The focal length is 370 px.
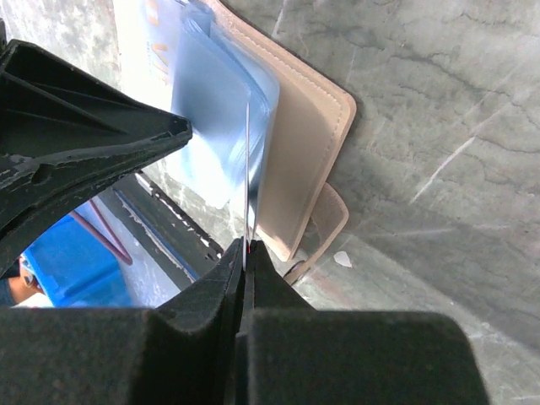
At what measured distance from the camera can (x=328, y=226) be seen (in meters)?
0.159

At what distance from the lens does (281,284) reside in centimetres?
9.6

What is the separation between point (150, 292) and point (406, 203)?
1.491 ft

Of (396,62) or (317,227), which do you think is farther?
(317,227)

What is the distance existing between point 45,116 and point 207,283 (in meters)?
0.106

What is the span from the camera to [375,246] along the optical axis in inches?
5.71

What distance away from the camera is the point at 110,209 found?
46.0cm

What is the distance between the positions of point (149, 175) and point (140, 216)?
0.086 m

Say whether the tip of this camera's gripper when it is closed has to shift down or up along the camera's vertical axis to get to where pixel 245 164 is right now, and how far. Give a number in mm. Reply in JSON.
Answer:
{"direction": "up", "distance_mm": 35}

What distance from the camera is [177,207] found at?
0.294 m

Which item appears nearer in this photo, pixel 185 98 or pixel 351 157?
pixel 351 157

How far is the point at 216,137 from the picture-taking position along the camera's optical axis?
0.175 meters

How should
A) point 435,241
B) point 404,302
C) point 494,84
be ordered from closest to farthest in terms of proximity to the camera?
point 494,84 < point 435,241 < point 404,302

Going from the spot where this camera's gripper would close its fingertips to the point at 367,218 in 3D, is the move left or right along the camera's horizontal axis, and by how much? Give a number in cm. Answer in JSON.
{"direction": "right", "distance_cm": 4.6}

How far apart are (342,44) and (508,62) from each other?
48 millimetres

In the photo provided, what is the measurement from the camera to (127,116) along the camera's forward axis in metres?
0.168

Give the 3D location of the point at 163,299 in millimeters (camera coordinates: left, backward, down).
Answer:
(138, -469, 124)

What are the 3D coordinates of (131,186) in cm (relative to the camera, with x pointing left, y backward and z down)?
(13.9, -36.3, -1.6)

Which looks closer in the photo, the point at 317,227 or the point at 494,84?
the point at 494,84

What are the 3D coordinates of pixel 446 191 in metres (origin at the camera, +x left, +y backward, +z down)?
(-0.054, -0.112, -0.003)

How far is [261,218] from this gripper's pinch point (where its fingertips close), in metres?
0.040

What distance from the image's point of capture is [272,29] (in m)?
0.134

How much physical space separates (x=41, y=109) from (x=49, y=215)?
4.3cm

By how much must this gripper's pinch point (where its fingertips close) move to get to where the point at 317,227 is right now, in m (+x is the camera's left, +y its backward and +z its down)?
(-0.030, -0.016, -0.007)

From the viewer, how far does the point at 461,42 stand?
9.1 centimetres

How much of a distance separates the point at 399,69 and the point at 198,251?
230 mm

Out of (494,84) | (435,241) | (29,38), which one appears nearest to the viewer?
(494,84)
